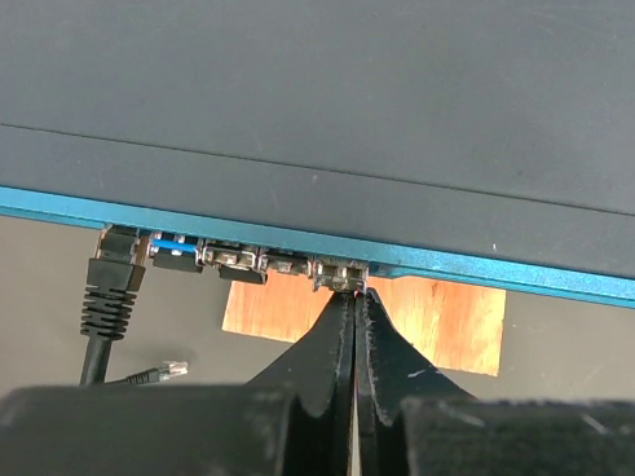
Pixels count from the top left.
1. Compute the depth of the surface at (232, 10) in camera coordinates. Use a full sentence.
Looking through the camera, the surface at (232, 10) is about 13.2 centimetres away.
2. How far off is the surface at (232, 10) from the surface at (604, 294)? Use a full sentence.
The distance of the surface at (604, 294) from the surface at (232, 10) is about 11.7 centimetres.
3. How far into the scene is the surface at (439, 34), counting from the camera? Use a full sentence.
Along the camera's viewing axis, the surface at (439, 34) is 12.8 centimetres out.
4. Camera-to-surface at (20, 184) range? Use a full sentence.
The distance between the camera and the surface at (20, 184) comes out to 12.8 centimetres.
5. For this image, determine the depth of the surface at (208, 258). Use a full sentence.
The distance between the lens and the surface at (208, 258) is 13.2 centimetres.
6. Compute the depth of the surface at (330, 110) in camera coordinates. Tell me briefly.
The camera depth at the surface at (330, 110) is 12.6 centimetres.
